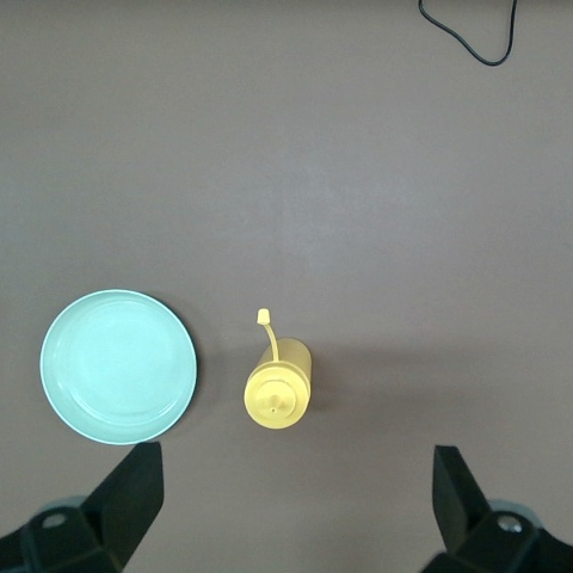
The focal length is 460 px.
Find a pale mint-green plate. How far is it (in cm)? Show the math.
Pixel: (118, 358)
Edge pixels: (41, 367), (196, 367)
Apparent size = 196 − 41 = 155 px
Physical size ≈ 19.7 cm
Distance = focal length × physical size ÷ apparent size = 460 × 19.7 ÷ 155 = 58.5 cm
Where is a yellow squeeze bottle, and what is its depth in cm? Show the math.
Pixel: (277, 390)
Edge pixels: (256, 366), (309, 375)
Apparent size = √((309 − 256)² + (375 − 366)²) = 54 px
Physical size ≈ 5.2 cm
Distance = focal length × physical size ÷ apparent size = 460 × 5.2 ÷ 54 = 44.3 cm
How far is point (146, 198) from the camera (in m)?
0.594
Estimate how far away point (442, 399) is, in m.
0.604
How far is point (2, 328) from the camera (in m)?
0.603
